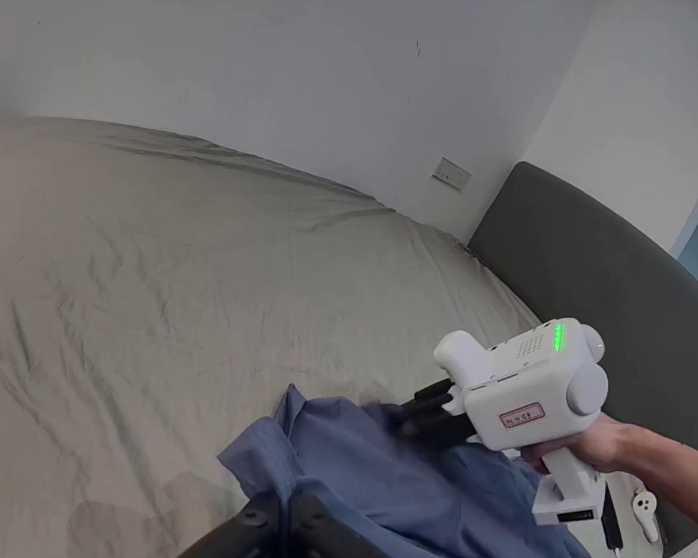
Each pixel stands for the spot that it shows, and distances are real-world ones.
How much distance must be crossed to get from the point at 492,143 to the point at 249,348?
57.26 inches

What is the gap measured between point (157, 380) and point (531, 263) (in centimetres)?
133.1

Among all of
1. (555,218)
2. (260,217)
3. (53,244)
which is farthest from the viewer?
(555,218)

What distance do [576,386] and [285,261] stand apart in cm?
48.0

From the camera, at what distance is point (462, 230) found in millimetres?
1600

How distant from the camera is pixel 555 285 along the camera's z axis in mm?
1113

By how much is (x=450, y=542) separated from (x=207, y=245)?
51.3 cm

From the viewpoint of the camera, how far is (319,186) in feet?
3.84

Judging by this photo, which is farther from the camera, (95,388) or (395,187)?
(395,187)

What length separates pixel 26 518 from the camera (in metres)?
0.11

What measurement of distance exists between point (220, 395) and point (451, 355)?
8.47 inches

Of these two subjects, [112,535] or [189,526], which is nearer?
[112,535]

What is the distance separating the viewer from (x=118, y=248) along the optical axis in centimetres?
39.6

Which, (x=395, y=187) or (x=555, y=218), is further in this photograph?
(x=395, y=187)

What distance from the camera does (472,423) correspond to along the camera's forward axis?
25.3cm

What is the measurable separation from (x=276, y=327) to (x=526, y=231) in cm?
124.0

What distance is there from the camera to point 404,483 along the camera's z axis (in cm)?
26.6

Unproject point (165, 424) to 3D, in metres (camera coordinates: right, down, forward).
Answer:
(-0.151, 0.119, 0.233)

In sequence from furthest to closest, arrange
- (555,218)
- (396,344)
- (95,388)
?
(555,218) > (396,344) > (95,388)

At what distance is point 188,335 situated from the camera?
0.33m

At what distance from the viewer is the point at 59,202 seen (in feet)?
1.39

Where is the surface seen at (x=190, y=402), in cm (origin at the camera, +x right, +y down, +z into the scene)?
(-14.1, 10.9, 26.4)

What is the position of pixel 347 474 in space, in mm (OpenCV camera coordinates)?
(4, 165, 256)
